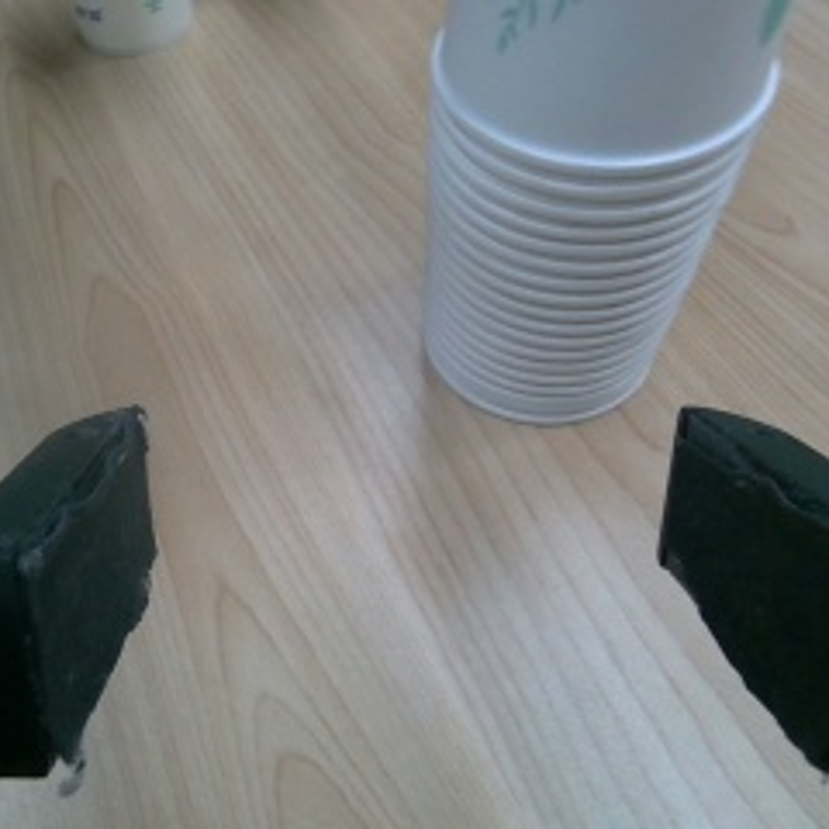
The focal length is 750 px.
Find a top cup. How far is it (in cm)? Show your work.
Location: (599, 77)
Edges: (447, 82), (765, 82)
Size in pixels = 765 - 447 = 318 px
True size ≈ 6.0 cm
Depth = focal length × true size / size in pixels = 750 × 6.0 / 318 = 14.2 cm
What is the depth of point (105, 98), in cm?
32.5
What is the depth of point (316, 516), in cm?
21.3
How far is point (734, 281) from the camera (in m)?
0.248
